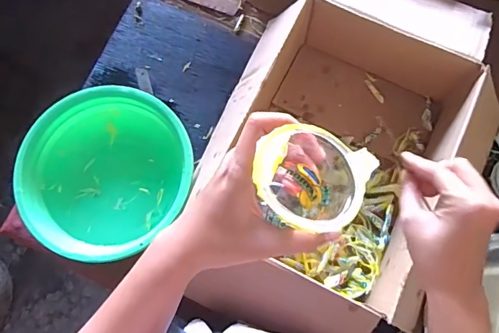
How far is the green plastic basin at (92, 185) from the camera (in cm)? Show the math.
Edges: (12, 173), (192, 173)
Real size ~ 25.5 cm
Size in the image = 192 - 12 = 180 px
Focal length ~ 430 px
Distance = focal length * real size / size in the image = 430 * 25.5 / 180 = 60.9 cm
